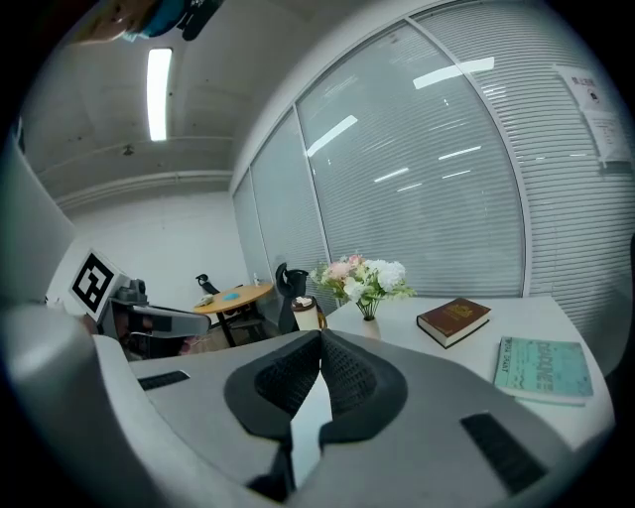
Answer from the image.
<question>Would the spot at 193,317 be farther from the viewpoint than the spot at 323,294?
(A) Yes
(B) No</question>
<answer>(B)</answer>
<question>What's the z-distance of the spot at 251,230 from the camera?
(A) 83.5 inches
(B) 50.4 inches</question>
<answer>(A)</answer>
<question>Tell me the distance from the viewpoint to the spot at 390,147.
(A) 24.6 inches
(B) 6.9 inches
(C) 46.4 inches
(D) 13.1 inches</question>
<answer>(A)</answer>
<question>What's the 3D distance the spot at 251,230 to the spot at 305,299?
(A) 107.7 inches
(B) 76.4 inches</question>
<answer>(B)</answer>
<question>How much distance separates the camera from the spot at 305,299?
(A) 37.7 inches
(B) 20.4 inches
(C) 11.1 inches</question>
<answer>(B)</answer>
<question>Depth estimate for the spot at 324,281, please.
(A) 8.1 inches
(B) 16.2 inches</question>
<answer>(B)</answer>
